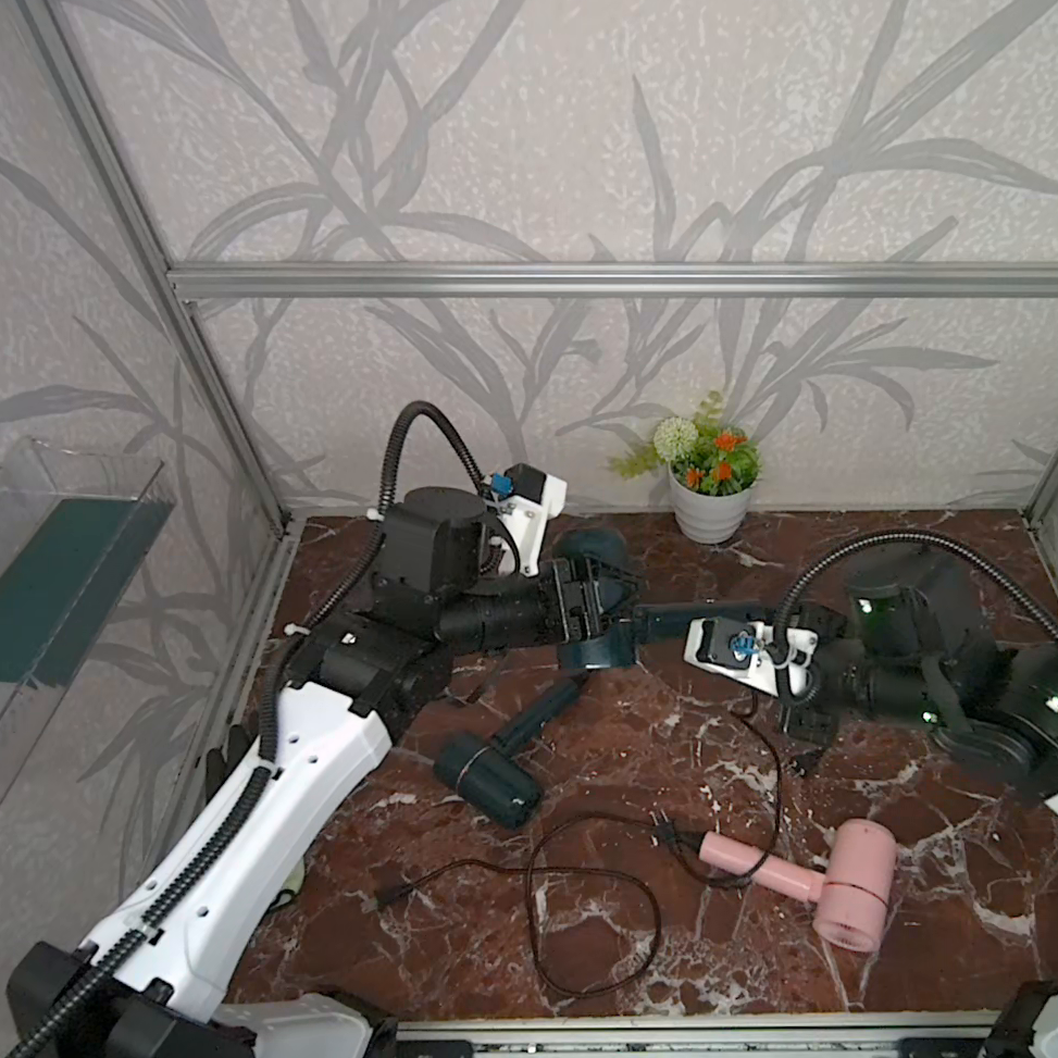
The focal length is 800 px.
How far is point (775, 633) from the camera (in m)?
0.525
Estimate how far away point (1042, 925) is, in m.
0.844
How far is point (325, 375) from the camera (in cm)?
108.0
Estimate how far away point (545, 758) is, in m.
0.971
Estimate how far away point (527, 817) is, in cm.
90.6
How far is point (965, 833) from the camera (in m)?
0.910
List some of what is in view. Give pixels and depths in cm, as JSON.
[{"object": "horizontal aluminium frame bar", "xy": [561, 281], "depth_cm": 98.3}, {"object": "white pot artificial flowers", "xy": [713, 469], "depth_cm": 107.0}]
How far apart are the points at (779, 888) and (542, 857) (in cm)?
25.9
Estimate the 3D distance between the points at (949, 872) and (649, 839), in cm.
33.3
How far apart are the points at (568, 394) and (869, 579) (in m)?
0.717
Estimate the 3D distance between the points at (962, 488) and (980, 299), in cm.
33.5
